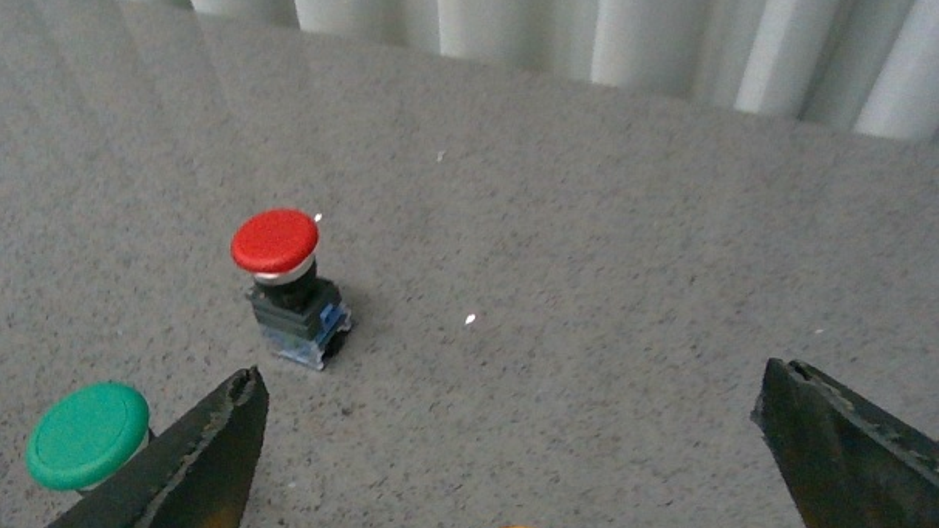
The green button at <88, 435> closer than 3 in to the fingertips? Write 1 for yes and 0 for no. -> 0
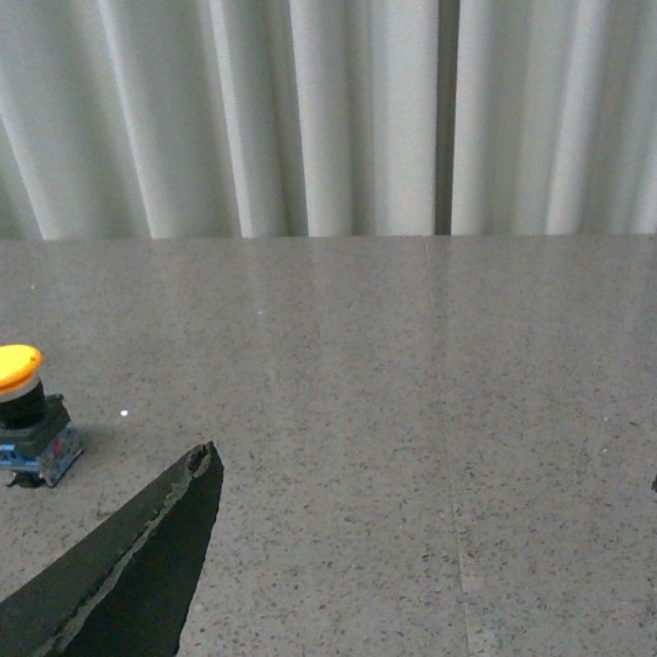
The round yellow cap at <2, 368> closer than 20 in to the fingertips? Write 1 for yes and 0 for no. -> 1
